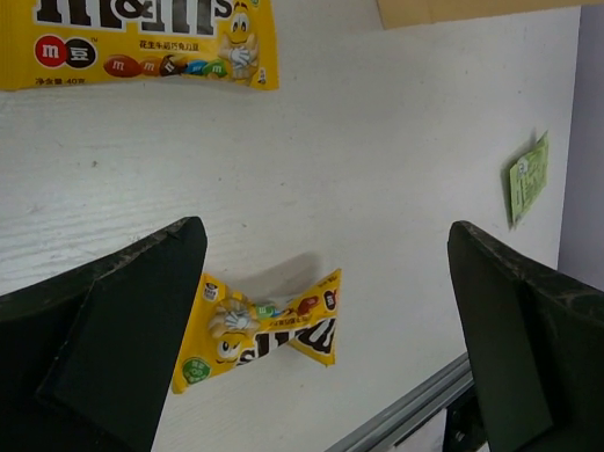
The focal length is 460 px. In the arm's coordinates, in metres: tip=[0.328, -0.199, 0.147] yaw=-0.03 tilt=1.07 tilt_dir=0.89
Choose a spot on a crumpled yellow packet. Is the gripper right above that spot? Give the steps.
Crumpled yellow packet: pixel (261, 327)
Where the gripper would land: (147, 191)
Gap right in the image ~ 0.044 m
Gap up in the image ~ -0.078 m
Image right, in the arm's axes = (cos(yaw), sin(yaw)) = (cos(-0.03), sin(-0.03)) = (1.000, -0.030)
Image up, in the arm's axes = (-sin(yaw), cos(yaw)) = (0.030, 1.000)
Move = gap right * image right + gap up * image up = 0.044 * (1.000, -0.030) + (-0.078) * (0.030, 1.000) = (0.042, -0.079) m
New position = tip + move = (0.328, -0.199) + (0.042, -0.079) = (0.370, -0.278) m
Distance to move = sqrt(0.042**2 + (-0.079)**2) = 0.089 m
Lined up (within 0.02 m)? 0.089 >= 0.02, so no
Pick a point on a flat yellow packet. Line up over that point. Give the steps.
Flat yellow packet: pixel (129, 12)
Where the gripper would land: (147, 191)
Gap right in the image ~ -0.018 m
Gap up in the image ~ 0.082 m
Image right, in the arm's axes = (cos(yaw), sin(yaw)) = (cos(-0.03), sin(-0.03)) = (1.000, -0.030)
Image up, in the arm's axes = (-sin(yaw), cos(yaw)) = (0.030, 1.000)
Move = gap right * image right + gap up * image up = -0.018 * (1.000, -0.030) + 0.082 * (0.030, 1.000) = (-0.016, 0.083) m
New position = tip + move = (0.328, -0.199) + (-0.016, 0.083) = (0.312, -0.116) m
Distance to move = sqrt((-0.016)**2 + 0.083**2) = 0.085 m
Lined up before the move (within 0.02 m)? 0.085 >= 0.02, so no
